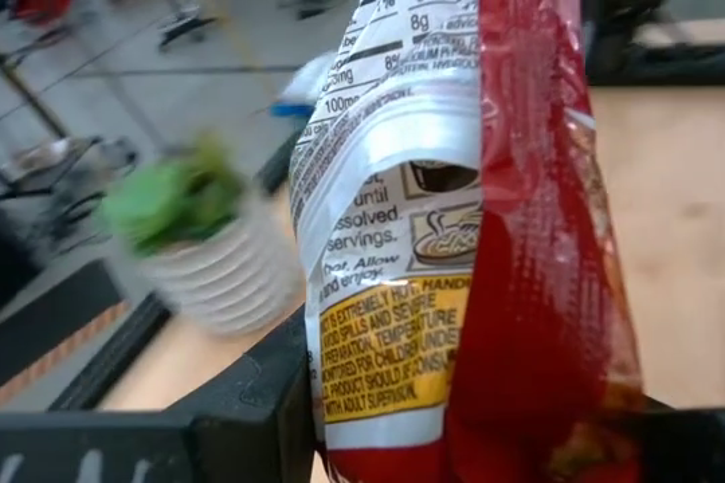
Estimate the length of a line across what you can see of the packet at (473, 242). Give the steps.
Real size ≈ 5.2 cm
Endpoints: (302, 263), (610, 227)
Apparent size = √((610 - 302)² + (263 - 227)²) = 310 px
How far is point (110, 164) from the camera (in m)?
2.76
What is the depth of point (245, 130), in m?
2.60
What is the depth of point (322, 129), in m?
0.09
